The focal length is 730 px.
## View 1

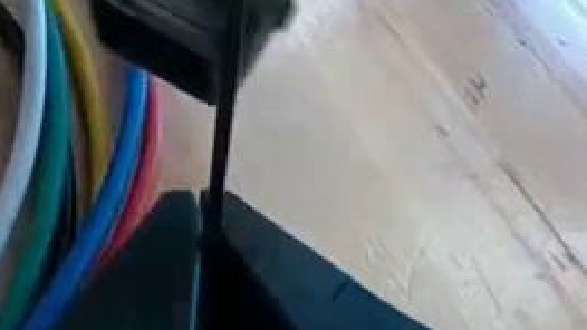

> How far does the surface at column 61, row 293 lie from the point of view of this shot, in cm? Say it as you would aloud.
Twelve centimetres
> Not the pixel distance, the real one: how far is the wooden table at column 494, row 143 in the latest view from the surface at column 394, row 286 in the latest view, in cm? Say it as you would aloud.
Seven centimetres
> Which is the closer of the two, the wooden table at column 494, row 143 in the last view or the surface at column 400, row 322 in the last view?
The surface at column 400, row 322 in the last view
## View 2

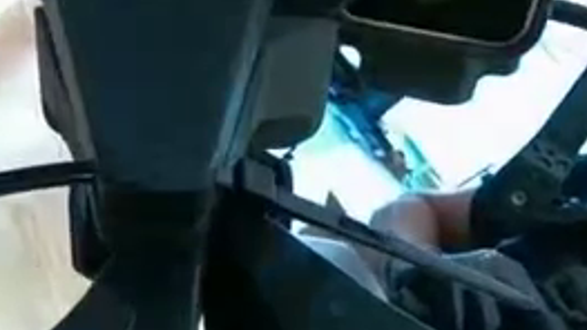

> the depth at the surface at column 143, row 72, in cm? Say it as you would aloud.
Ten centimetres
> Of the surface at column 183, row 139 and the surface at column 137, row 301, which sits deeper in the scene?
The surface at column 183, row 139
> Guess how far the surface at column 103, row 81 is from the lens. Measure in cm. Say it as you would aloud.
Nine centimetres
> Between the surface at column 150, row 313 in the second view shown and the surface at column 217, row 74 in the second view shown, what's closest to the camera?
The surface at column 150, row 313 in the second view shown
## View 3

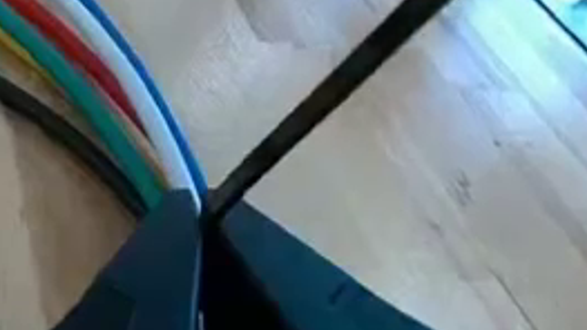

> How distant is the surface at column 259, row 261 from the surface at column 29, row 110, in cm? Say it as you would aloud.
Ten centimetres
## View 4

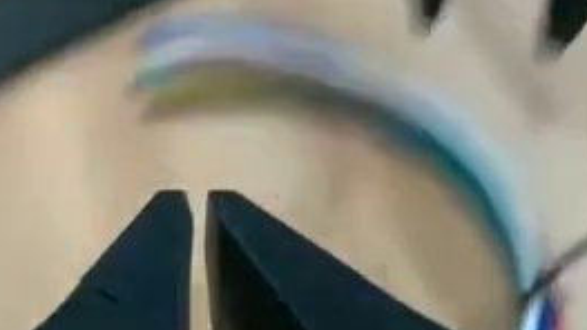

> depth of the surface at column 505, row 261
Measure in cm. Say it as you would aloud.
Thirty-three centimetres
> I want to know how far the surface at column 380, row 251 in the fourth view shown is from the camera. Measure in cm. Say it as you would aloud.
Thirty-two centimetres
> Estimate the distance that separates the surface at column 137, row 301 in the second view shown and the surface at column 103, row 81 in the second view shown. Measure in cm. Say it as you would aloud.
Four centimetres
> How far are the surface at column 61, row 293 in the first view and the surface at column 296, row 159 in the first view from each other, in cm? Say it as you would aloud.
Seven centimetres
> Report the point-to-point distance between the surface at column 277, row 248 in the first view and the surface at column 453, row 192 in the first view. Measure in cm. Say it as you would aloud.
Eleven centimetres
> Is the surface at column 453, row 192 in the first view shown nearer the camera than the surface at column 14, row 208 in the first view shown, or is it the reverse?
The surface at column 14, row 208 in the first view shown
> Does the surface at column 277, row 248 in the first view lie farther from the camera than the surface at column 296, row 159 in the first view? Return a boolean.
False
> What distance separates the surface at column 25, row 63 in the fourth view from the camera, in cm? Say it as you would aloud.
Thirty-two centimetres
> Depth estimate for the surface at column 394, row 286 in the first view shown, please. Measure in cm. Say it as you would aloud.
Sixteen centimetres
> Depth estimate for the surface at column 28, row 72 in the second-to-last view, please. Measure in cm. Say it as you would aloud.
Seventeen centimetres
